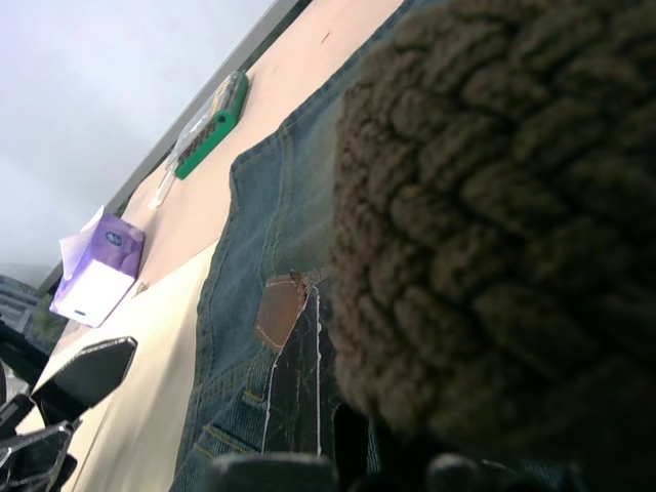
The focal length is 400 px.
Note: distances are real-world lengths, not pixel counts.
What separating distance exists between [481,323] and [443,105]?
0.036 meters

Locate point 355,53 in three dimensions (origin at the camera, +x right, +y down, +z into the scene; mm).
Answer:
(21, -143, 302)

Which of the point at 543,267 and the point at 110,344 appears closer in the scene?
the point at 543,267

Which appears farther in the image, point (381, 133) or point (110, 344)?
point (110, 344)

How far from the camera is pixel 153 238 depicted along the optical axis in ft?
1.770

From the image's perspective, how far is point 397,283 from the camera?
68mm

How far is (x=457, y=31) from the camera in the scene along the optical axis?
0.068m

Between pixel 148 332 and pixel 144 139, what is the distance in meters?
0.632

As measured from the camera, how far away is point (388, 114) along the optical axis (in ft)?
0.250

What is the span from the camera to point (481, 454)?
0.059 metres

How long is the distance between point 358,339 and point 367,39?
27.8 centimetres

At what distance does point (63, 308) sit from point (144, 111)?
48.8cm

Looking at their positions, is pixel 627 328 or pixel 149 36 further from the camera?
pixel 149 36

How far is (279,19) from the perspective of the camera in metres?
0.661

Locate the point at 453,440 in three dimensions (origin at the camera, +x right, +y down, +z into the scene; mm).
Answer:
(19, 30, 62)

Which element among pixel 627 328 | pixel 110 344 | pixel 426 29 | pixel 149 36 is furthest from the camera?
pixel 149 36

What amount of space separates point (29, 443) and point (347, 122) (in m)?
0.177

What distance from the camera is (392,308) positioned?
6.9cm

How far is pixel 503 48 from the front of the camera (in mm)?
62

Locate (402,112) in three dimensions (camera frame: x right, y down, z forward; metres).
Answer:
(0.014, -0.024, 0.073)

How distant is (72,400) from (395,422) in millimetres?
225

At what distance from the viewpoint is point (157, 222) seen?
569 mm

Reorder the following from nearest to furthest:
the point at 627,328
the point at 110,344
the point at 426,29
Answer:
the point at 627,328, the point at 426,29, the point at 110,344
